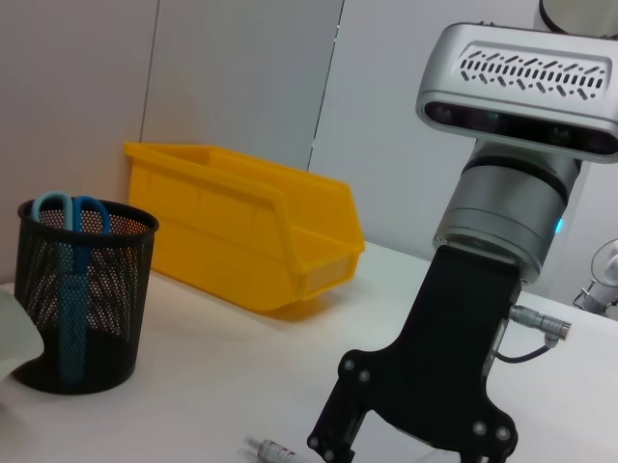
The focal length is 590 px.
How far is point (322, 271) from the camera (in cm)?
53.7
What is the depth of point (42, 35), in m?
0.465
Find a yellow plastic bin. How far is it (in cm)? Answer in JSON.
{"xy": [252, 227], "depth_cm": 51.7}
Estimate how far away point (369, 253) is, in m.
0.840
